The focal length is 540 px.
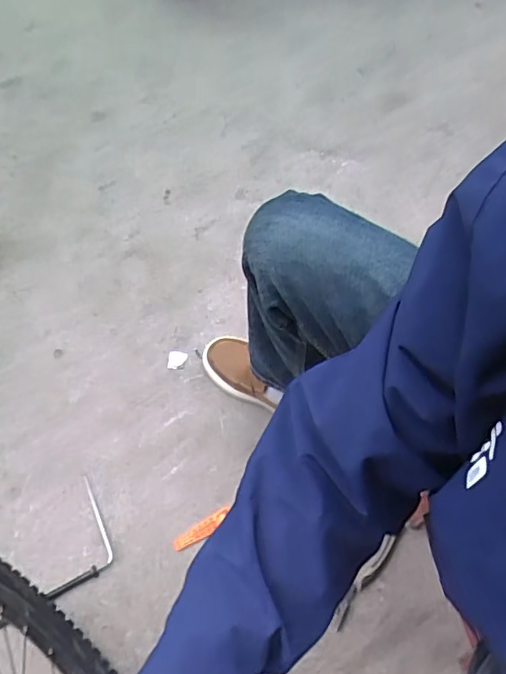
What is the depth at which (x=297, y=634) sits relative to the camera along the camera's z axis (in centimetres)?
40.6

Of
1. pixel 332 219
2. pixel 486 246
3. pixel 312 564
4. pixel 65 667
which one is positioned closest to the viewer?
pixel 486 246

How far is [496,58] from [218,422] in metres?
1.046

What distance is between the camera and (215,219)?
1.165 meters

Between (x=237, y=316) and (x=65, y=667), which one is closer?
(x=65, y=667)

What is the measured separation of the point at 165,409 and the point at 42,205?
58.7cm

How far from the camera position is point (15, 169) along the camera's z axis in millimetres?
1256

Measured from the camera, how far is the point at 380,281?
51.3cm

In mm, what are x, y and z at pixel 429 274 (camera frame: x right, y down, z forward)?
(94, -33, 286)

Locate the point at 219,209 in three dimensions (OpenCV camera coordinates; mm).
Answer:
(-73, -279, 1169)

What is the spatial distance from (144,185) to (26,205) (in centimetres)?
28.0

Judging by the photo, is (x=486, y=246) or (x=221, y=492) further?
(x=221, y=492)

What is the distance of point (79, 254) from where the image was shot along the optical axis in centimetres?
116.3

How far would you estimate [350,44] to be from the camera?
126.3 centimetres

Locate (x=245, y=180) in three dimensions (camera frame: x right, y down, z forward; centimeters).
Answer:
(-1.7, -34.7, 118.0)

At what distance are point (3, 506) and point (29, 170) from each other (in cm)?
76.0

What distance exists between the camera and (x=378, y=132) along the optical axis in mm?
1183

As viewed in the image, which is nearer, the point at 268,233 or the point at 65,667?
the point at 268,233

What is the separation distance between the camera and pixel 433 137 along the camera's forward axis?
117.5 cm

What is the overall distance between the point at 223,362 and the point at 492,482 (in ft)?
2.266

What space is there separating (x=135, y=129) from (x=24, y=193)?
29.8 cm

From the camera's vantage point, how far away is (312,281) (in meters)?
0.515

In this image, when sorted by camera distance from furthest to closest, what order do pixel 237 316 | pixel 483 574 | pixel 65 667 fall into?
1. pixel 237 316
2. pixel 65 667
3. pixel 483 574
